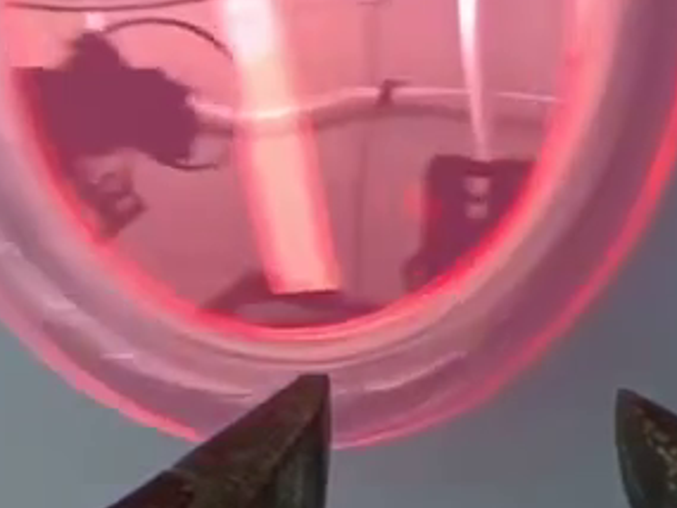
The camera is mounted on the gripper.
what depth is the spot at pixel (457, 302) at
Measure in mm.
139 millimetres.
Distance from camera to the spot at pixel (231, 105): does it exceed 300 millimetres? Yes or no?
No.
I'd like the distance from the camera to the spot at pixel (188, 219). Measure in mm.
163 millimetres.
